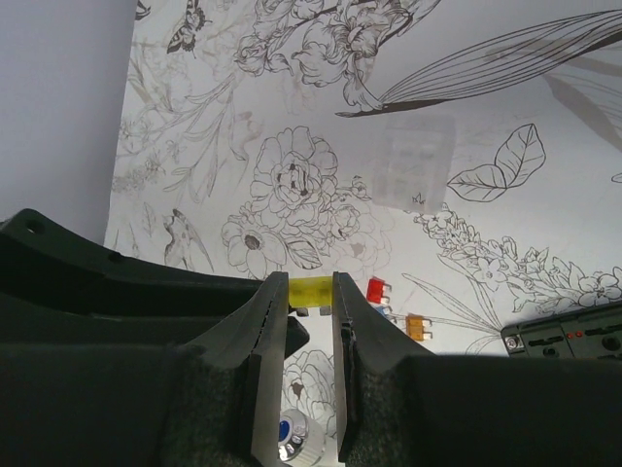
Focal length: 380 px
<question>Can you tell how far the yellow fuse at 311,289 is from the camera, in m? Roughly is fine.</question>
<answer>About 0.14m.</answer>
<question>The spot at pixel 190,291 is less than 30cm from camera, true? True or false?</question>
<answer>True.</answer>
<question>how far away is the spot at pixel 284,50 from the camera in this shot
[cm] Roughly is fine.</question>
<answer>About 37cm.</answer>
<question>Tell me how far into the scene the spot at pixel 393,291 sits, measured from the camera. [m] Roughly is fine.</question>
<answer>About 0.31m.</answer>
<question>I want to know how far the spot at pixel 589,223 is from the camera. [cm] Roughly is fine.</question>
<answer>About 23cm.</answer>
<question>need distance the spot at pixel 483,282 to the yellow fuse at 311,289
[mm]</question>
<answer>About 171mm.</answer>
